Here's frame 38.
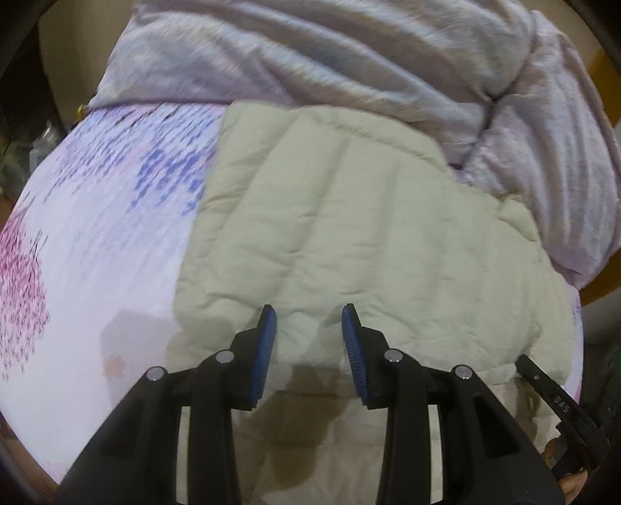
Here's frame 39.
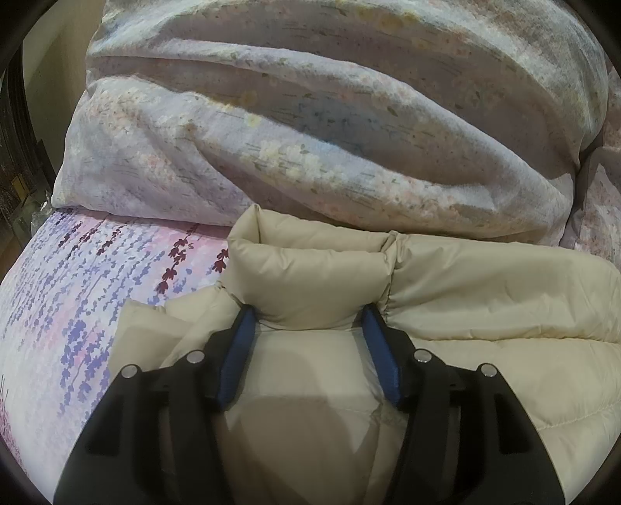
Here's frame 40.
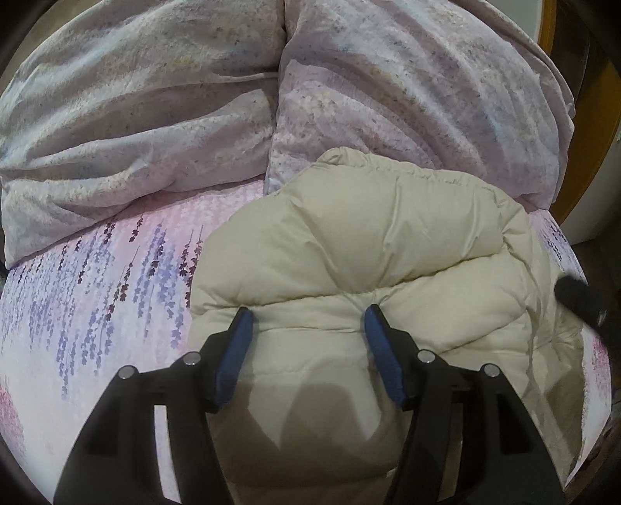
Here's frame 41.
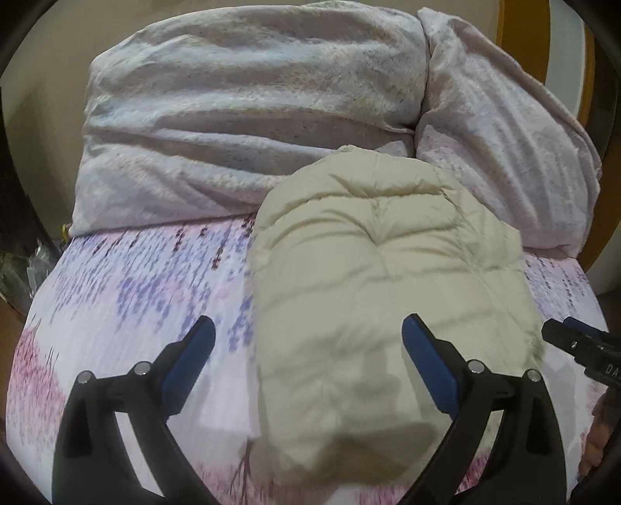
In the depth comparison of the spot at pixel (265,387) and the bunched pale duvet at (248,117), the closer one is the spot at pixel (265,387).
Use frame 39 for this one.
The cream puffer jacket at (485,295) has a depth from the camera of 0.101 meters.
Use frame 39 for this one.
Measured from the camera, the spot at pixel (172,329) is 0.105 meters away.
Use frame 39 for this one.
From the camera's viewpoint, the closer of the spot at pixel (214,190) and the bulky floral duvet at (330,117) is the bulky floral duvet at (330,117).
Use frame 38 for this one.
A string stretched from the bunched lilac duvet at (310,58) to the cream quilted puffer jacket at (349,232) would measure 0.212 meters.
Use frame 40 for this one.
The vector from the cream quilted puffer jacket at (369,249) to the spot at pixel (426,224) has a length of 0.032 meters.
